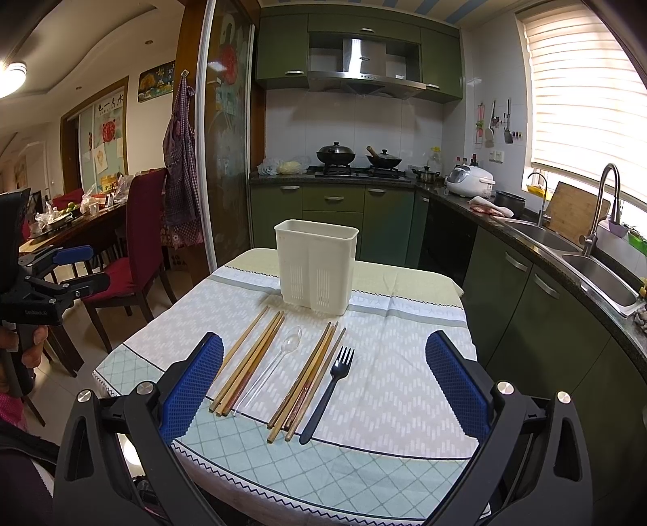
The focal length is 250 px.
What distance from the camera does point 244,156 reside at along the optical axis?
1.677 metres

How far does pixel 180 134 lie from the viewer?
3.485 feet

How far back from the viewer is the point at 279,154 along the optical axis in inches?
84.56

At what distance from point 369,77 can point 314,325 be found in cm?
187.4

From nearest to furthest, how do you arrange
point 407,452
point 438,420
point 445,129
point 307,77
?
point 407,452 → point 438,420 → point 307,77 → point 445,129

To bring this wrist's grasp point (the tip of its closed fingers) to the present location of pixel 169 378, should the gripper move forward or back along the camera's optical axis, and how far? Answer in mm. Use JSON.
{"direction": "back", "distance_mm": 58}

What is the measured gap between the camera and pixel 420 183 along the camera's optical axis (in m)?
1.798

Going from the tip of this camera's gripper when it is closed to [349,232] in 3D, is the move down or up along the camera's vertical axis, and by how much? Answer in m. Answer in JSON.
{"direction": "up", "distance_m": 0.098}

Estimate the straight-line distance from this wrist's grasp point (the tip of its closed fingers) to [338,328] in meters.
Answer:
0.316

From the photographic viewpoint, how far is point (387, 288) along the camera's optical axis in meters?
0.556

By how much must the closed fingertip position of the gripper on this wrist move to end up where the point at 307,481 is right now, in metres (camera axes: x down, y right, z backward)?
(0.196, -0.016, -0.066)

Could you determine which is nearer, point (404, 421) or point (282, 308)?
point (404, 421)

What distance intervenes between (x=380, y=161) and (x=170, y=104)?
226.5cm

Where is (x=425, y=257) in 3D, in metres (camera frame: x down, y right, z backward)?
(-0.068, 0.720, -1.616)

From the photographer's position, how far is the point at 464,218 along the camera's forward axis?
1.092 m

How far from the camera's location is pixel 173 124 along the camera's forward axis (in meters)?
1.037

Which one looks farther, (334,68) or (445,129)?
(445,129)

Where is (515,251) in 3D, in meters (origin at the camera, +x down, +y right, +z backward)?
(-0.059, 0.716, -0.713)

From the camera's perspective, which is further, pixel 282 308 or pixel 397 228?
pixel 397 228

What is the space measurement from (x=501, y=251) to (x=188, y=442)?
42.97 inches

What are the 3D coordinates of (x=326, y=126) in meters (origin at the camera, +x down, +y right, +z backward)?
(-1.290, 0.053, -2.034)

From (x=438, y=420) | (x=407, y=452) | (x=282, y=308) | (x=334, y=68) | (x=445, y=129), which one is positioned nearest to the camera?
(x=407, y=452)

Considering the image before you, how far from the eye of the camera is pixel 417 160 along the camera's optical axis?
214.5 centimetres

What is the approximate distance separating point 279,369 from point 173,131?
54.03 inches

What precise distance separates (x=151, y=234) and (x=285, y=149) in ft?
4.880

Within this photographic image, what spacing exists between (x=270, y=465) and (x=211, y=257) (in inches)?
46.38

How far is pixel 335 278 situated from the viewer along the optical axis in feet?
1.414
